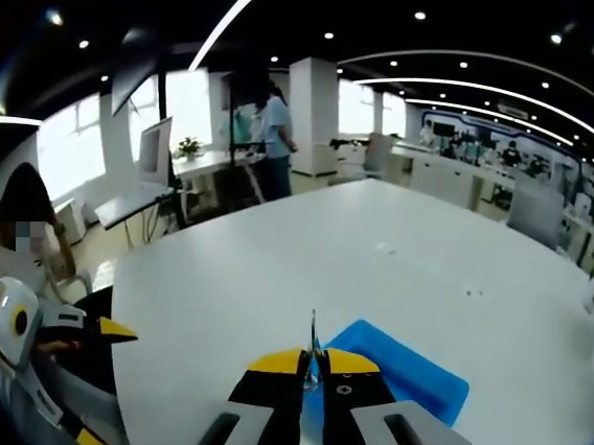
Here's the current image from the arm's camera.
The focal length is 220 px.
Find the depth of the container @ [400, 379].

0.197 m

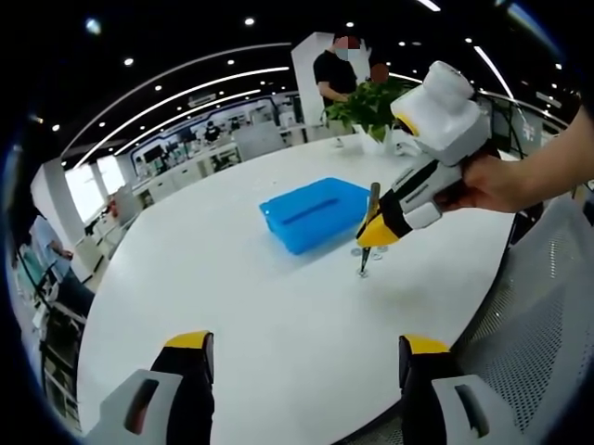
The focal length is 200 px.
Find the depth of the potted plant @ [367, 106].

0.558 m

